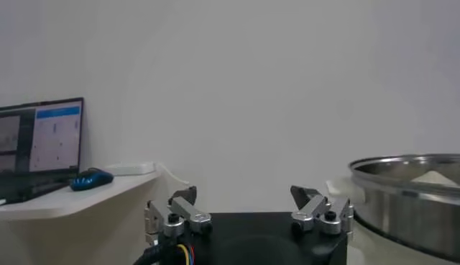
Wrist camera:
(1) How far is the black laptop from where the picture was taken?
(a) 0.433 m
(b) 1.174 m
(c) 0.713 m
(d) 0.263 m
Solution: c
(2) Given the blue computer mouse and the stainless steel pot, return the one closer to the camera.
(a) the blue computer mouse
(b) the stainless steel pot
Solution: b
